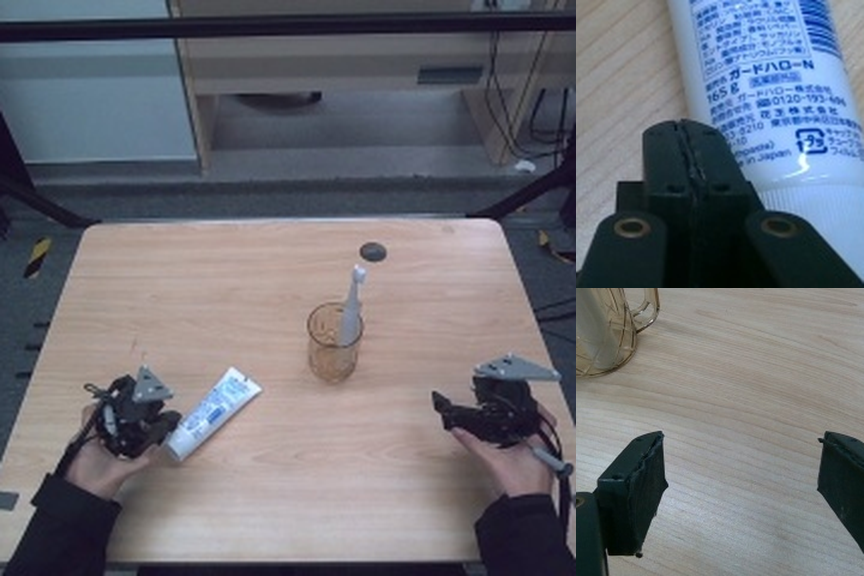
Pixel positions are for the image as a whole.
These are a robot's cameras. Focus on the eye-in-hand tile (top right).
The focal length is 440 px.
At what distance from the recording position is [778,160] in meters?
0.10

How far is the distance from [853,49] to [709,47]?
0.06 m

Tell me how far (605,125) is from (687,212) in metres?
0.07

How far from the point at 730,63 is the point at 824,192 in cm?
3.7

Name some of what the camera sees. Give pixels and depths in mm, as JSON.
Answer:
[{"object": "tube", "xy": [754, 22], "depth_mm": 112}]

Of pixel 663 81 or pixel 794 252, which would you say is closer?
pixel 794 252

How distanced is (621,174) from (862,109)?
77 mm

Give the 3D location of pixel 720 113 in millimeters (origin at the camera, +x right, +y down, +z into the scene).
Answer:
(0, -7, 109)

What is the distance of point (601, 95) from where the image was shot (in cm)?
13.8

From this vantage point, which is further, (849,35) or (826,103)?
(849,35)

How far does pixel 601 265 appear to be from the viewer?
0.06 metres

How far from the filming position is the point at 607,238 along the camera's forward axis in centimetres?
6.7

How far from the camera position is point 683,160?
0.09 m

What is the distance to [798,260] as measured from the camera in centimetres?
6.7

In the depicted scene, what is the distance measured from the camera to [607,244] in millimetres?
66

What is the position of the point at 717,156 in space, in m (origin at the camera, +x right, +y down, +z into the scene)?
(-0.001, 0.002, 0.093)

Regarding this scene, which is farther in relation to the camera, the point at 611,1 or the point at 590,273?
the point at 611,1

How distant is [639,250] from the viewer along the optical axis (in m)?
0.07
